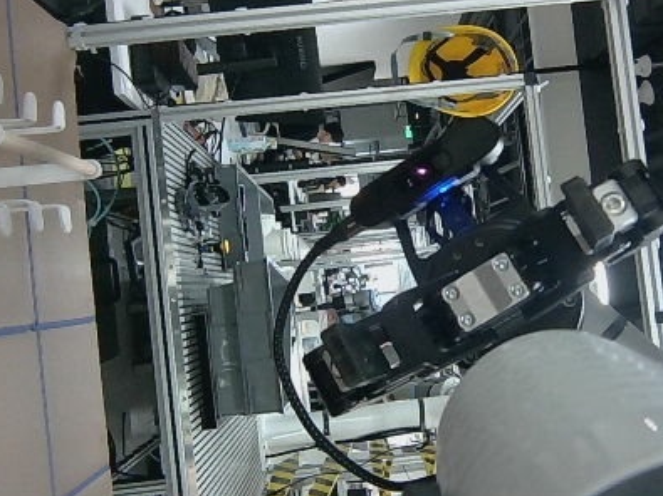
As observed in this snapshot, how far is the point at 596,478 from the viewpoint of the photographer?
11.2 centimetres

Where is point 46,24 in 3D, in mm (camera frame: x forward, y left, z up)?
(1203, 426, 336)

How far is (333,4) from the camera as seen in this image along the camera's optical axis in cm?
128.7

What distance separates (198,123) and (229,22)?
1129 millimetres

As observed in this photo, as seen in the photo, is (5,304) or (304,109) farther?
(304,109)

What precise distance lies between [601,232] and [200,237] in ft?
6.459

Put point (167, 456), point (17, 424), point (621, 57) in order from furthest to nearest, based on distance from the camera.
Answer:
point (167, 456) → point (621, 57) → point (17, 424)

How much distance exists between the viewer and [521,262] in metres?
0.300

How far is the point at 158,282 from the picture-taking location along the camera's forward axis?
6.080ft

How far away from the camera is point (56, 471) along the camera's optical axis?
106.7 centimetres

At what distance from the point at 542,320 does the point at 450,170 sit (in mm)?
98

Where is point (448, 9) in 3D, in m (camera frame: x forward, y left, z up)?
(1.296, -0.197, 0.401)

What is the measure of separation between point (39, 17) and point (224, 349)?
1044mm

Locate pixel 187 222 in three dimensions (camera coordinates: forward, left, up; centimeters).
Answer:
(208.2, 37.8, 6.8)

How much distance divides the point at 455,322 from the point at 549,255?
4.4 cm

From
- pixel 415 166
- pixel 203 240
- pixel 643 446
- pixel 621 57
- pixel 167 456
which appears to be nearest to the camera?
pixel 643 446

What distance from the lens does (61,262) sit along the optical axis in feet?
3.808

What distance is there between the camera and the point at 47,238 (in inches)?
44.10

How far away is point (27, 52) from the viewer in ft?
3.687

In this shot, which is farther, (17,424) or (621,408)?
(17,424)

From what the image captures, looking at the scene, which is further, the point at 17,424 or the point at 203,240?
the point at 203,240

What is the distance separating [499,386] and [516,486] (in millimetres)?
45

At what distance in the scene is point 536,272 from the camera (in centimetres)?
29.6
